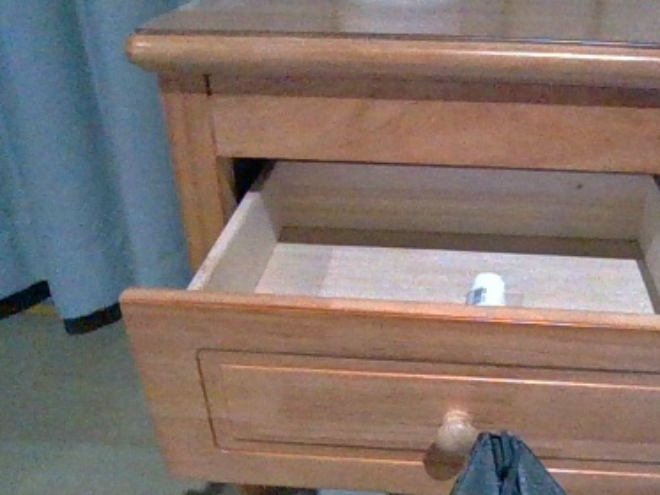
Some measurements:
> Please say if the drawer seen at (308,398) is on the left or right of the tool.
left
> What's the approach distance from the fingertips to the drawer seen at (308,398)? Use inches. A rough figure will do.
approx. 10 inches
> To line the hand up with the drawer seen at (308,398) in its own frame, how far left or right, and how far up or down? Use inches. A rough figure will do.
left by 3 inches / down by 7 inches
